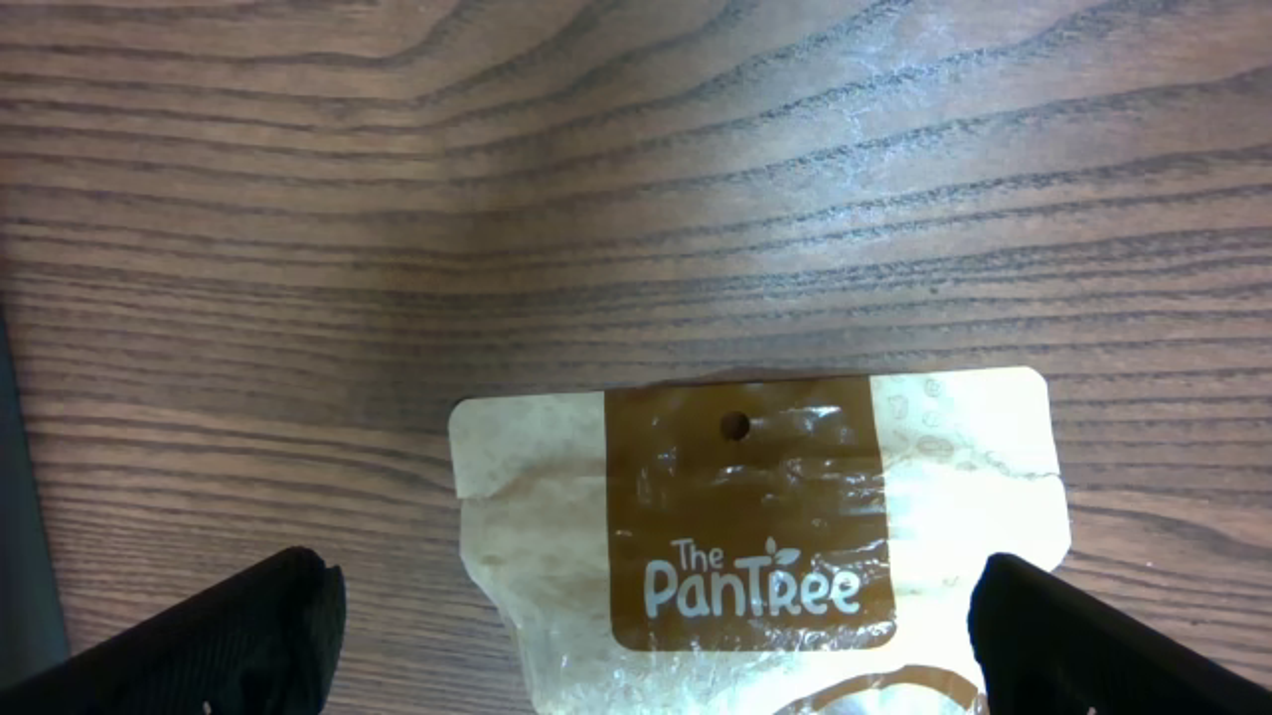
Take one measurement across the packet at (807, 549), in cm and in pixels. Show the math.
True size: about 16.0 cm
Edge pixels: (465, 567), (1068, 536)
Size in pixels = sqrt((1068 - 465)^2 + (567 - 536)^2) = 604 px
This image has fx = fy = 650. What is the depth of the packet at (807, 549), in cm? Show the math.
Distance from the camera = focal length * true size / size in pixels = 650 * 16.0 / 604 = 17.2 cm
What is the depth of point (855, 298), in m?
0.162
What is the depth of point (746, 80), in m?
0.150
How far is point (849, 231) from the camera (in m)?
0.158
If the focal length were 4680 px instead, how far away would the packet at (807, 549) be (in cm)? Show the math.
Distance from the camera = focal length * true size / size in pixels = 4680 * 16.0 / 604 = 124.0 cm
